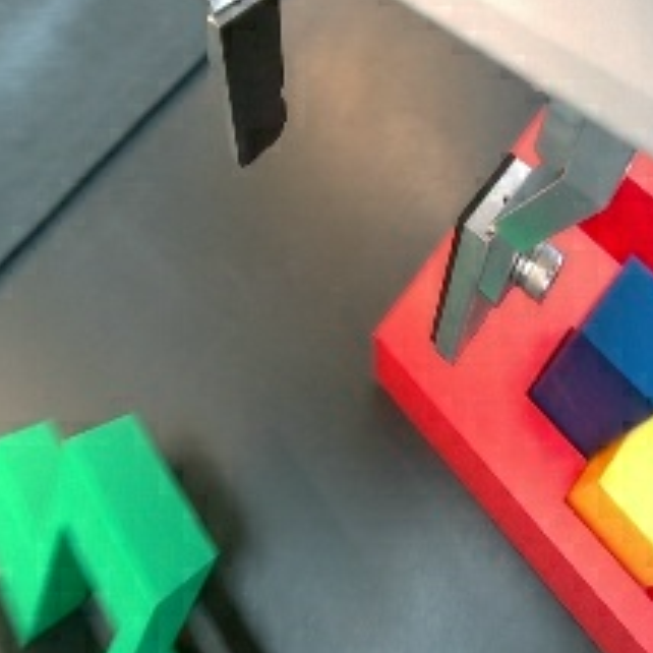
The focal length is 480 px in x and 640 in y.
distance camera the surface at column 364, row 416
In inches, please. 10.6 inches
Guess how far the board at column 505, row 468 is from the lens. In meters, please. 0.203 meters
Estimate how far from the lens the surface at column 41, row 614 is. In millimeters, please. 219 millimeters
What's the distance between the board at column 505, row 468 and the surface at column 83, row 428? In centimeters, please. 23.4 centimeters
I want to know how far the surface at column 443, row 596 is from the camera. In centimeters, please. 24.0 centimeters
